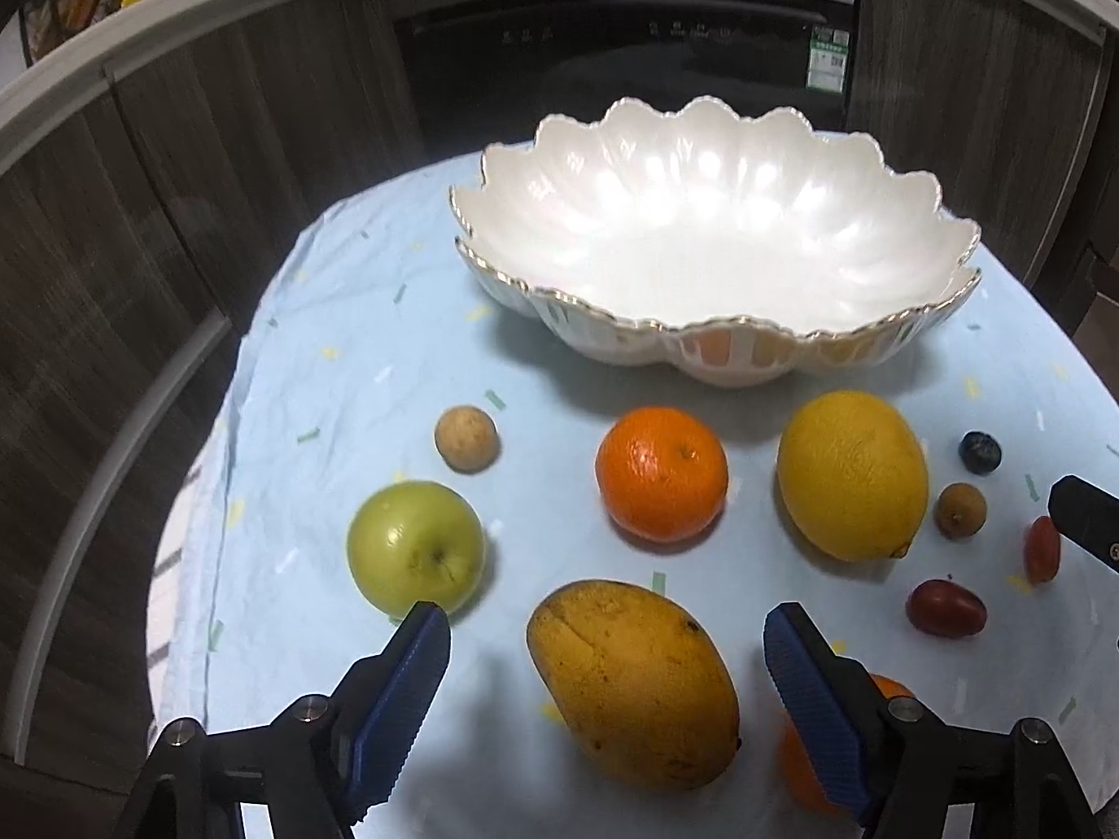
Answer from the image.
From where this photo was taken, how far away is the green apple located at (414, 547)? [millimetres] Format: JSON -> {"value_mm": 144}
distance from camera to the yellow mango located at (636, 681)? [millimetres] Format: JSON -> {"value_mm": 123}
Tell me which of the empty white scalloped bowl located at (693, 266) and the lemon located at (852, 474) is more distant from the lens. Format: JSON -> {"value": "empty white scalloped bowl"}
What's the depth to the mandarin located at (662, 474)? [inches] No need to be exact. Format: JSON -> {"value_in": 6}
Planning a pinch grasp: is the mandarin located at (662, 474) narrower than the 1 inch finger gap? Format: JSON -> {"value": false}
